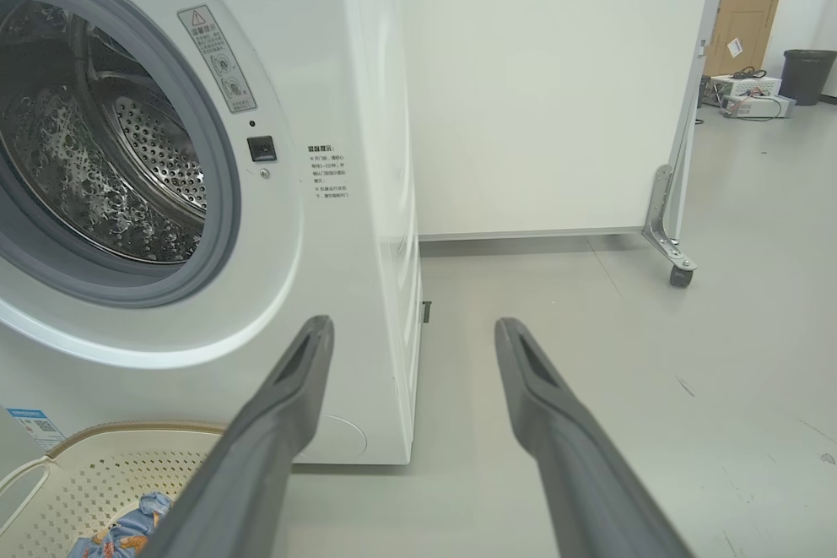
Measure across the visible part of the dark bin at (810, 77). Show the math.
Real size ~ 23.8 cm
Opposite edges: (782, 74), (827, 79)
Apparent size = sqrt((827 - 782)**2 + (79 - 74)**2) = 45 px
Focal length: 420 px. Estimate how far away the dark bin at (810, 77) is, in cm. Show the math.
Distance = focal length * real size / apparent size = 420 * 23.8 / 45 = 222.1 cm
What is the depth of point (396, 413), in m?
0.496
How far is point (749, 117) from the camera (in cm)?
202.3
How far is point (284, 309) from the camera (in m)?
0.415
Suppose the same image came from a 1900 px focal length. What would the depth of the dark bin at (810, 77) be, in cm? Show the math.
Distance = focal length * real size / apparent size = 1900 * 23.8 / 45 = 1004.9 cm
